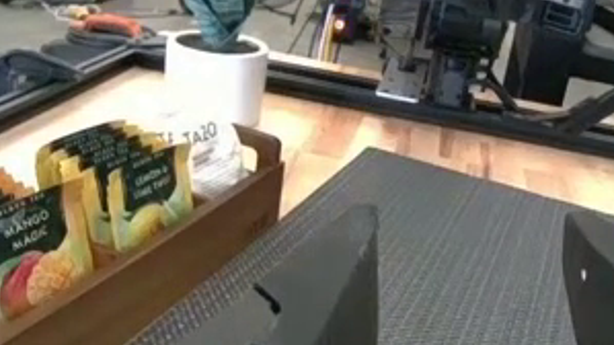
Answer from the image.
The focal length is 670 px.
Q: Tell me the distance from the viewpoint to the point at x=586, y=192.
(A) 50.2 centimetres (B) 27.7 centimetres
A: A
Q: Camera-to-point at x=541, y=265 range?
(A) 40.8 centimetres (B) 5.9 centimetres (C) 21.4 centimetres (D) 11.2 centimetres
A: A
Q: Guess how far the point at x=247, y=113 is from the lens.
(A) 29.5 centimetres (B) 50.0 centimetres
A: B
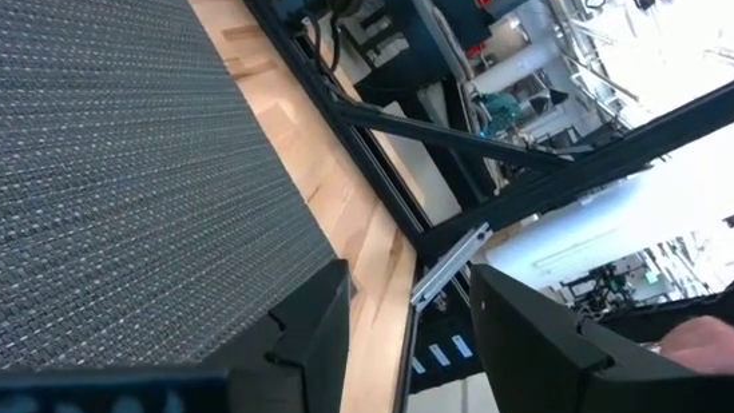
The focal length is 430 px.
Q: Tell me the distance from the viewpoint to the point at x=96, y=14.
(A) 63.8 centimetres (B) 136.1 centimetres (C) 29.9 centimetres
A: C
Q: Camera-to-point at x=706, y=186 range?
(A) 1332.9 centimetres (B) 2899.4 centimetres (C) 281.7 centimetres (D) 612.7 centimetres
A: C
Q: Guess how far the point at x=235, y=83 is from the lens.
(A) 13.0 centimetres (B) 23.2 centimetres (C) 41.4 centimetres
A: C
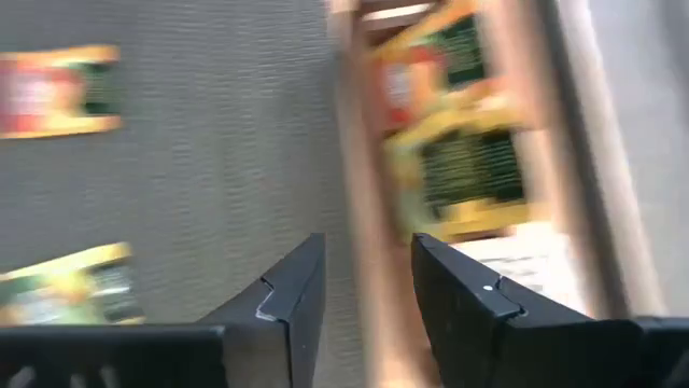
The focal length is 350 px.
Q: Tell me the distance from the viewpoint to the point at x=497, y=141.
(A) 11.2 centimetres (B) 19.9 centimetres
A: B
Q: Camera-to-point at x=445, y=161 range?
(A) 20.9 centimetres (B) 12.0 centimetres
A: A
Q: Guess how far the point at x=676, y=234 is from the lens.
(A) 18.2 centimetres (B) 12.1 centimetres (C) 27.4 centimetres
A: C
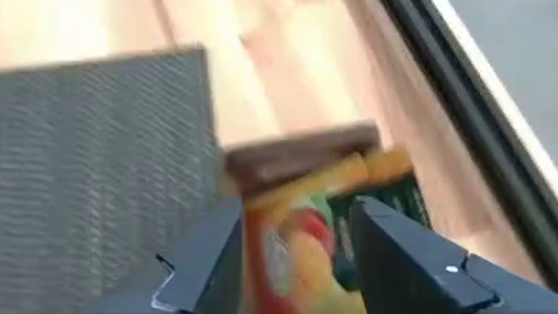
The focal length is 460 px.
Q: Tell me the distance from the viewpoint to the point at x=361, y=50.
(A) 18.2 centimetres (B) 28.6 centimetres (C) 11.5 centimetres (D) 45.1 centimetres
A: B
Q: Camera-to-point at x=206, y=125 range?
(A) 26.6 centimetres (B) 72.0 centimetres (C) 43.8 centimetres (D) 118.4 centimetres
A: A
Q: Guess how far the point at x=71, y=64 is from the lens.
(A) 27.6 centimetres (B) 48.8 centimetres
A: A
